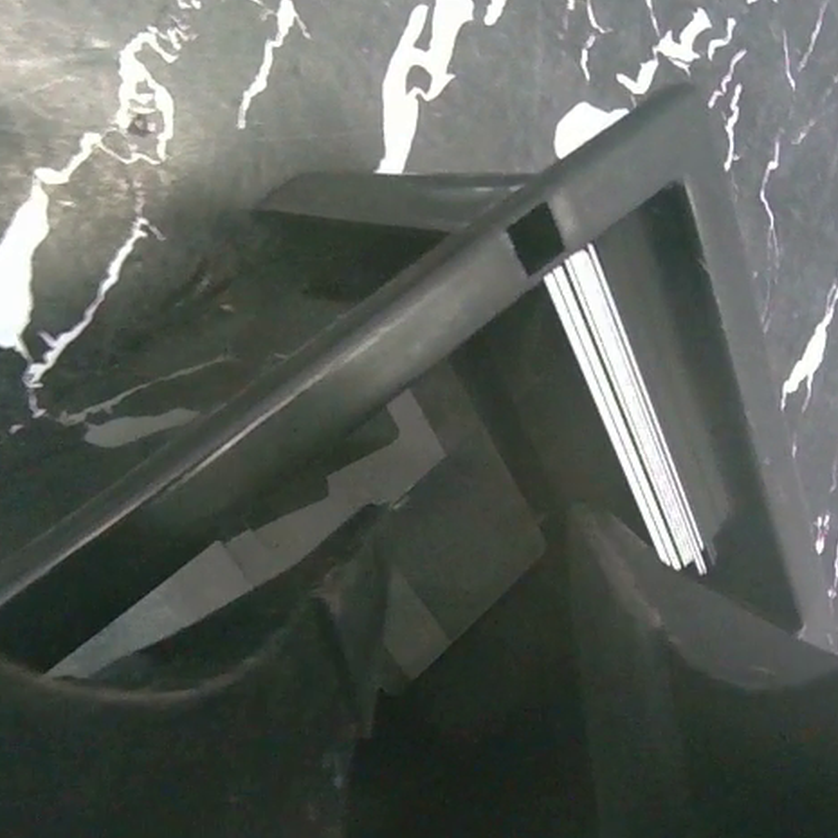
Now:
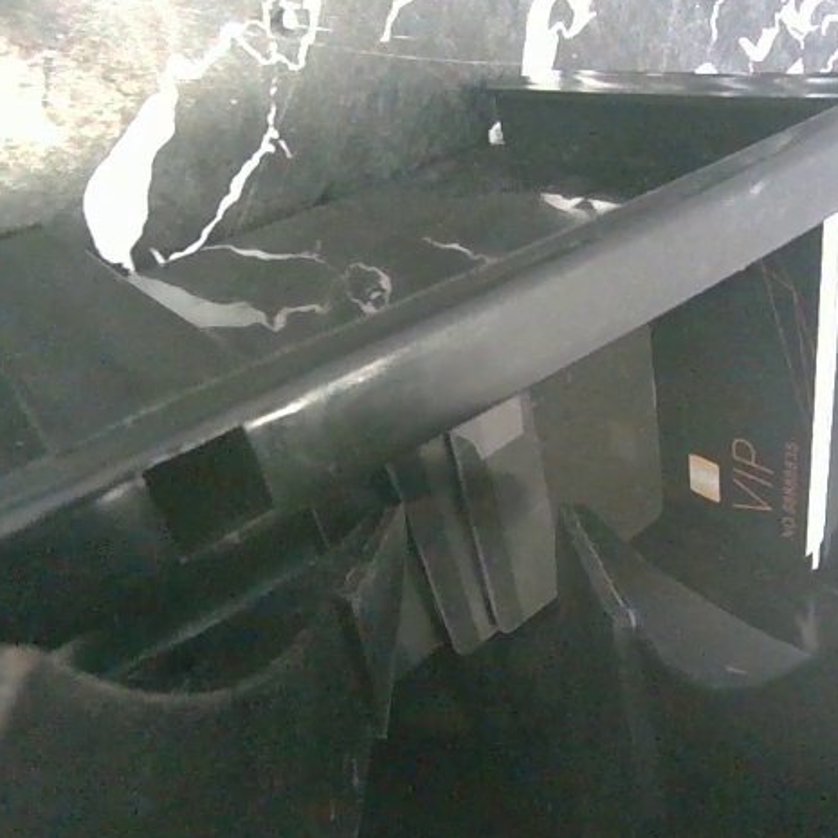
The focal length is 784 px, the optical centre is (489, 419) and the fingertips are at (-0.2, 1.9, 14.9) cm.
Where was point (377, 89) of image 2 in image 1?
[239, 170]
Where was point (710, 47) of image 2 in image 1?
[585, 88]
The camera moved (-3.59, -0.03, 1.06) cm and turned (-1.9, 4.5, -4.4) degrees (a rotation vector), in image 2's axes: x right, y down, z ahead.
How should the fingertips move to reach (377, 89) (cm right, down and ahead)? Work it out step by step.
Match in image 1: (239, 170)
Lens distortion: small
With the camera's turn undone = (239, 170) rotated by (1.9, -4.5, 4.4) degrees = (188, 112)
Shift in x = 188 - 377 = -189 px
Pixels from centre = 188 - 489 = -301 px
Depth = (focal length · move right - pixels from centre · move ahead) / shift = (784 · (-3.59) - (-301) · 1.06) / (-189) = (-2814.56 - (-319.06)) / (-189) = -2495.5 / (-189) = 13.2 cm
Right of the camera = (x - centre x) · depth / focal length = (377 - 489) · 13.2 / 784 = -1.9 cm
Down from the camera = (y - centre y) · depth / focal length = (89 - 419) · 13.2 / 784 = -5.6 cm
Offset = (right, down, depth) - fingertips = (-1.9, -5.6, 13.2) - (-0.2, 1.9, 14.9) = (-1.7, -7.5, -1.7) cm
Between the fingers? no
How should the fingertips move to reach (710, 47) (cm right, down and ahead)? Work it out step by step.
Match in image 1: (585, 88)
Lens distortion: small
With the camera's turn undone = (585, 88) rotated by (1.9, -4.5, 4.4) degrees = (550, 66)
Shift in x = 550 - 710 = -160 px
Pixels from centre = 550 - 489 = 61 px
Depth = (focal length · move right - pixels from centre · move ahead) / shift = (784 · (-3.59) - 61 · 1.06) / (-160) = (-2814.56 - 64.66) / (-160) = -2879.22 / (-160) = 18.0 cm
Right of the camera = (x - centre x) · depth / focal length = (710 - 489) · 18.0 / 784 = 5.1 cm
Down from the camera = (y - centre y) · depth / focal length = (47 - 419) · 18.0 / 784 = -8.5 cm
Offset = (right, down, depth) - fingertips = (5.1, -8.5, 18.0) - (-0.2, 1.9, 14.9) = (5.3, -10.4, 3.1) cm
Between the fingers? no
